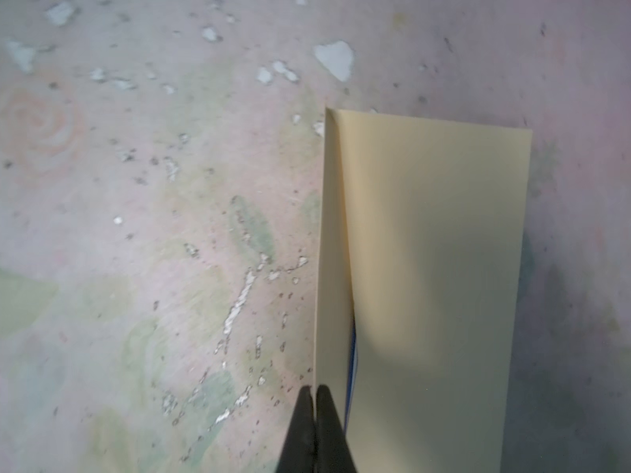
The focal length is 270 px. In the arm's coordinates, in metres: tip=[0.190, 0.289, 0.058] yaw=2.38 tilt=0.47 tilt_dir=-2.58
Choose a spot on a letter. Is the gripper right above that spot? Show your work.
Letter: at (352, 360)
Going straight down, the gripper lands at: (297, 349)
Gap right in the image ≈ 0.029 m
Gap up in the image ≈ -0.006 m
Image right, in the arm's axes = (cos(yaw), sin(yaw)) = (cos(2.38), sin(2.38)) = (-0.724, 0.690)
Image up, in the arm's axes = (-sin(yaw), cos(yaw)) = (-0.690, -0.724)
Move = gap right * image right + gap up * image up = 0.029 * (-0.724, 0.690) + (-0.006) * (-0.690, -0.724) = (-0.017, 0.024) m
Goal = tip + move = (0.190, 0.289) + (-0.017, 0.024) = (0.173, 0.313) m
Distance to move = sqrt((-0.017)^2 + 0.024^2) = 0.029 m
Lined up (within 0.02 m)? 0.029 >= 0.02, so no
